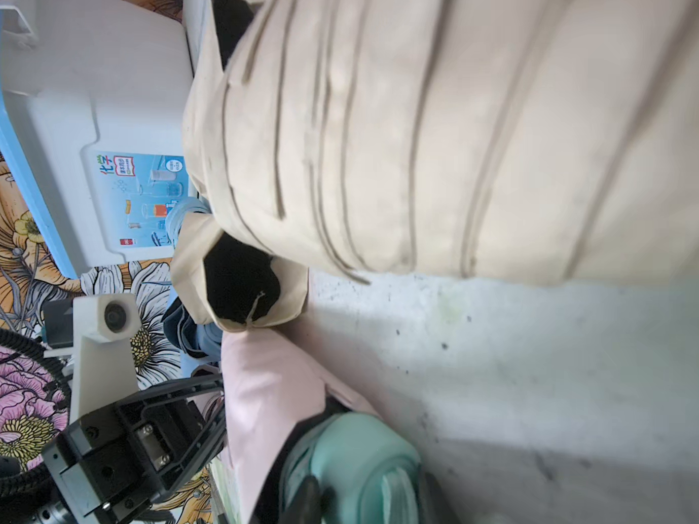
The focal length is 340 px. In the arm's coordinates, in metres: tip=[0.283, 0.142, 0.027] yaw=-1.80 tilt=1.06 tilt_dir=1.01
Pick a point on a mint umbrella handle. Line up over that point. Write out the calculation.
Mint umbrella handle: at (365, 466)
Where the gripper would land: (426, 465)
Offset right in the picture ≈ 0.005 m, ignoring height (the point only appears left of the landing spot because of the viewpoint)
Offset up in the picture ≈ 0.013 m
Picture right, in the arm's axes = (cos(yaw), sin(yaw)) = (cos(-1.80), sin(-1.80)) = (-0.227, -0.974)
Picture up, in the arm's axes = (-sin(yaw), cos(yaw)) = (0.974, -0.227)
Move = offset right · picture right + offset up · picture up = 0.005 · (-0.227, -0.974) + 0.013 · (0.974, -0.227) = (0.012, -0.008) m
New position = tip + move = (0.283, 0.142) + (0.012, -0.008) = (0.295, 0.134) m
Length of the move = √(0.012² + (-0.008)²) = 0.014 m
Lined up before the move (within 0.02 m)? 0.014 < 0.02, so yes
